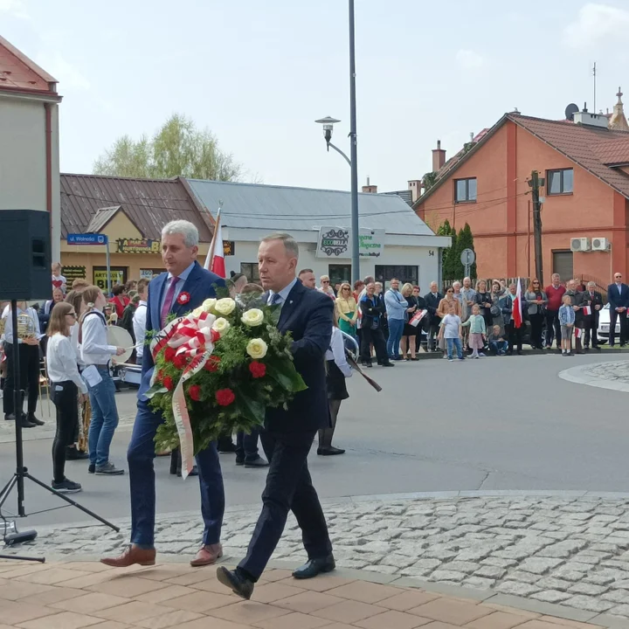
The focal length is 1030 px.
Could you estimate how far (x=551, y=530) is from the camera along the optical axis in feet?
22.2

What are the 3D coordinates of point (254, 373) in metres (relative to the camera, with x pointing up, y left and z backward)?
(-0.30, 0.31, -5.30)

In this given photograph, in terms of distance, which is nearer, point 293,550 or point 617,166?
point 293,550

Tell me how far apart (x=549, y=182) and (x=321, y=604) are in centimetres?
4665

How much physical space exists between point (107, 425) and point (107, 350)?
2.40 feet

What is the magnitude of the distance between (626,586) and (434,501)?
258 centimetres

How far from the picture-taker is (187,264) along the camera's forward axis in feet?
20.9

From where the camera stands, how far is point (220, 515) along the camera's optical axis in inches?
248

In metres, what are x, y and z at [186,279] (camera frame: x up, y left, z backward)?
(0.22, 0.79, -6.38)

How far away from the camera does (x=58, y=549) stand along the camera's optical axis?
680cm

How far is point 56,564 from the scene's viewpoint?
6.32m

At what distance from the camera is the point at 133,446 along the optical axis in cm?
606

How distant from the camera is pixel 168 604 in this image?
5309 mm

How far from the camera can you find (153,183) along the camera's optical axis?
40219mm

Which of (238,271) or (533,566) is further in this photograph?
(238,271)

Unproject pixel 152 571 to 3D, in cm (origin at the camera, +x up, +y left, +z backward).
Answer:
(-149, 94, -599)

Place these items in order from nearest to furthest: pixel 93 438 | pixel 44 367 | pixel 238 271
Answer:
pixel 93 438 → pixel 44 367 → pixel 238 271

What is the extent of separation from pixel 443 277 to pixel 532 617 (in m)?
45.2

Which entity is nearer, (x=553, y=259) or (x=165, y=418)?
(x=165, y=418)

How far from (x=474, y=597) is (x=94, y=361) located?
556 centimetres

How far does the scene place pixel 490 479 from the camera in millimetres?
9328

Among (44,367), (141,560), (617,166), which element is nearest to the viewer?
(141,560)

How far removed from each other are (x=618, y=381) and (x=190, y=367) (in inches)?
554
